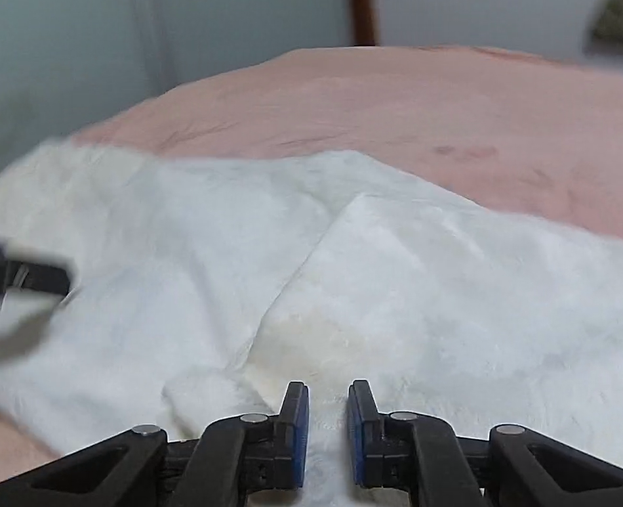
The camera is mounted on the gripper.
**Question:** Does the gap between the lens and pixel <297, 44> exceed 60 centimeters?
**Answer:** yep

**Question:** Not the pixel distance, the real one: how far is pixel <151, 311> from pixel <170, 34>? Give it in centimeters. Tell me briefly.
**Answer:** Around 97.2 centimeters.

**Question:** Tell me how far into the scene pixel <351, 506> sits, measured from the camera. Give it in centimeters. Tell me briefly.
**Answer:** Close to 11.9 centimeters.

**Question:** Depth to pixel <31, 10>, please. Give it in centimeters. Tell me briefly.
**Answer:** Somewhere near 71.9 centimeters.

